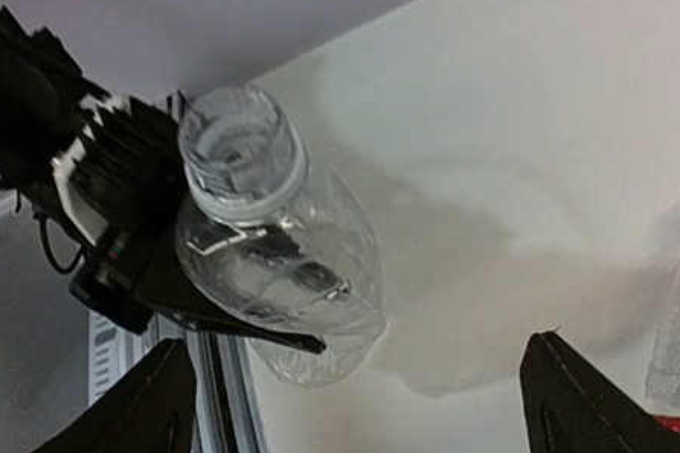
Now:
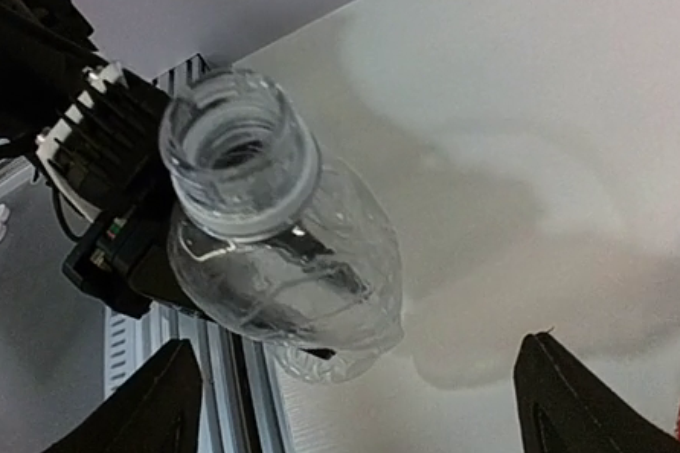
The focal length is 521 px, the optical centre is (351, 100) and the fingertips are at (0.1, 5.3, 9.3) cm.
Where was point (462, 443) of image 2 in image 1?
[444, 445]
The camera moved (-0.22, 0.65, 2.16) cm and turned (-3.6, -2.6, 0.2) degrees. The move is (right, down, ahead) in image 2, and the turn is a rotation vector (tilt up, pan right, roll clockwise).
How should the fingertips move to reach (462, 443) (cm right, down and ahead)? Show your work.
Same point in image 1: (444, 445)
Lens distortion: too large to triangulate
Depth ≈ 26.0 cm
Right of the camera ≈ 6.6 cm
Down from the camera ≈ 20.5 cm
Offset = (right, down, depth) − fingertips = (6.6, 20.5, 26.0) − (0.1, 5.3, 9.3) = (6.5, 15.2, 16.7) cm
Is that point where the fingertips would close? no
